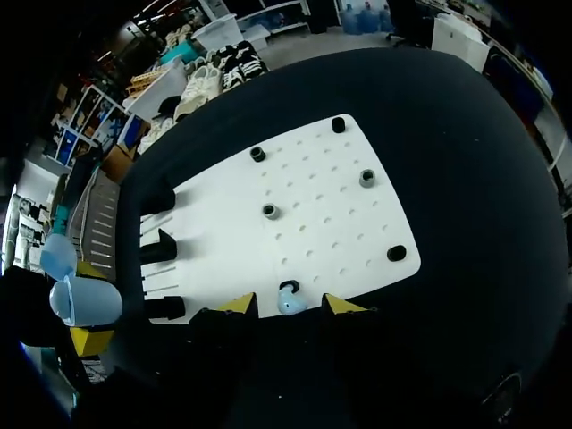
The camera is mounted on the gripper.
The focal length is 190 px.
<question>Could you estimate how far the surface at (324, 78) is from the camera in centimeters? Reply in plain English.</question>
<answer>The surface at (324, 78) is at a depth of 19.3 centimetres.</answer>
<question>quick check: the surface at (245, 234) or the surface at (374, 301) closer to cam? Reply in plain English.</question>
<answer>The surface at (245, 234) and the surface at (374, 301) differ in depth, and the closer of them is the surface at (374, 301).</answer>
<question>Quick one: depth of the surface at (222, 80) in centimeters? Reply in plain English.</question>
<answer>The range from the camera to the surface at (222, 80) is 60.8 centimetres.</answer>
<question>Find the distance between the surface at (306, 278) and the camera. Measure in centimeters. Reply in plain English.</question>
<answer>The range from the camera to the surface at (306, 278) is 13.5 centimetres.</answer>
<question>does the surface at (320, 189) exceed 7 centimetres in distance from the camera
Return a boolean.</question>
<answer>True</answer>
